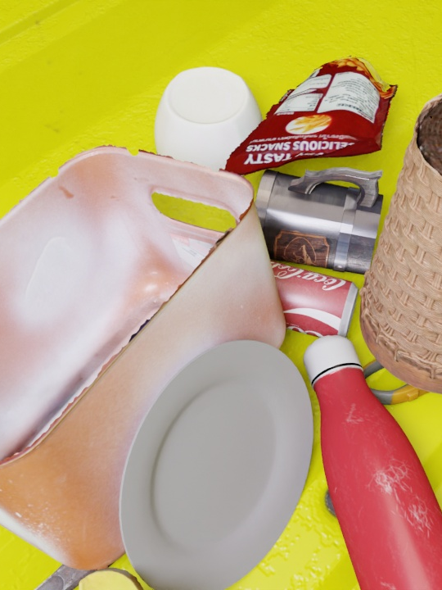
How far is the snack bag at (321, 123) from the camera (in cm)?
70.4
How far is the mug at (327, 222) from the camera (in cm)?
66.3
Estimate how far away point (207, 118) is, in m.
0.72
